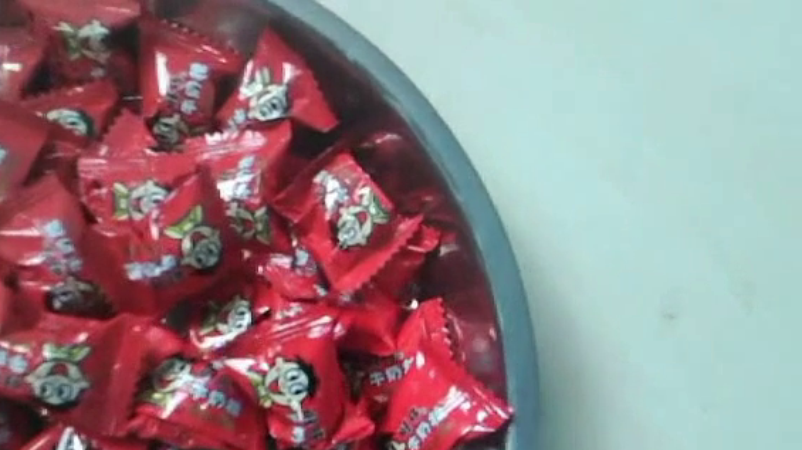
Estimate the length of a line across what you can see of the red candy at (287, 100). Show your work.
Physical span: about 2.8 cm
Edges: (241, 75), (334, 126)
Apparent span = sqrt((334 - 241)^2 + (126 - 75)^2) = 106 px
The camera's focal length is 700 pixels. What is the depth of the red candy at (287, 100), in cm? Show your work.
Depth = focal length * physical span / apparent span = 700 * 2.8 / 106 = 18.5 cm
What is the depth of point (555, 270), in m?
0.211
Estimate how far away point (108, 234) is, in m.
0.163
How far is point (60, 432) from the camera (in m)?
0.166
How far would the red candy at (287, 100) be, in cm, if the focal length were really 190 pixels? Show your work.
Depth = focal length * physical span / apparent span = 190 * 2.8 / 106 = 5.0 cm
